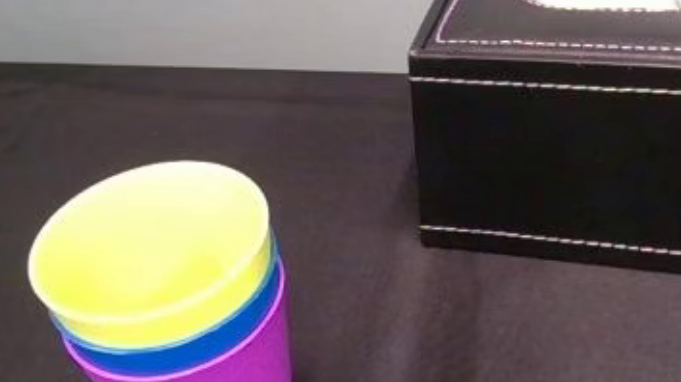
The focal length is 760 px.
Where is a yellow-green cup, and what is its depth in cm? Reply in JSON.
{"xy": [155, 253], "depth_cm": 23.2}
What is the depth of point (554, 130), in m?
0.282
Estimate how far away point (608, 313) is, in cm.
29.9
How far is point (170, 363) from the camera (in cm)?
18.9
